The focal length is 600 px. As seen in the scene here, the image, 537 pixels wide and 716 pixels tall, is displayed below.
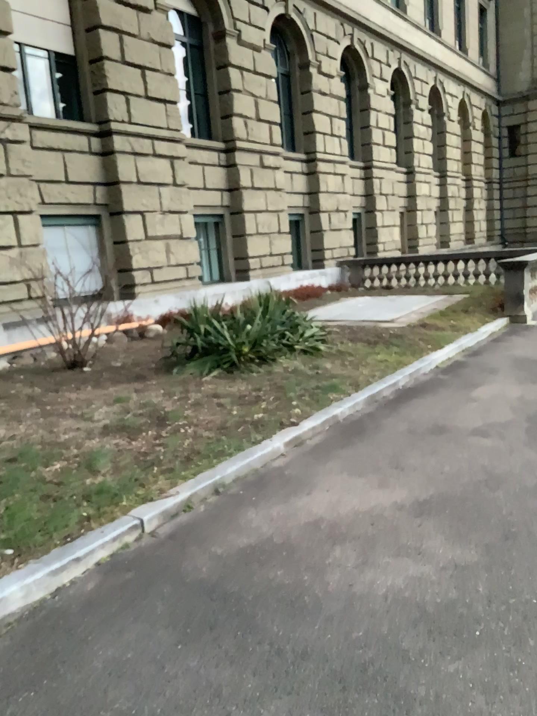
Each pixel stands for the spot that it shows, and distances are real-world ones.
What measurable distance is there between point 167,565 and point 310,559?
71 cm

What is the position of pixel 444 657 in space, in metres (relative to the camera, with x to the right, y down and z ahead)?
(0.67, 1.15, 2.25)

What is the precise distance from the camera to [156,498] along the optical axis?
3.59 m

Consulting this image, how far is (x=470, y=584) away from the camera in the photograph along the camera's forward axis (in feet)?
8.82

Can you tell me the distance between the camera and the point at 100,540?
124 inches

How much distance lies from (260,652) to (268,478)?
1.73 meters

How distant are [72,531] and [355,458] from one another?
201cm

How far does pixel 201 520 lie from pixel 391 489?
119 cm

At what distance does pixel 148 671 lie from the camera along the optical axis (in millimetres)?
2256

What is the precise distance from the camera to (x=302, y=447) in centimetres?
460

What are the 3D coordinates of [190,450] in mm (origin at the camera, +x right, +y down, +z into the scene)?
(-558, 726, 4332)

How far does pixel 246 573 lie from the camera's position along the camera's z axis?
288 centimetres

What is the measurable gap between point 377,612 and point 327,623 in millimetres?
226

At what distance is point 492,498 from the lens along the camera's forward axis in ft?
11.5

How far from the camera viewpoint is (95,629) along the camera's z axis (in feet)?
8.29

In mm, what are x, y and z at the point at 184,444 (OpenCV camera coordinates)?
(-612, 700, 4426)

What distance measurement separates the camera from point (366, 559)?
116 inches
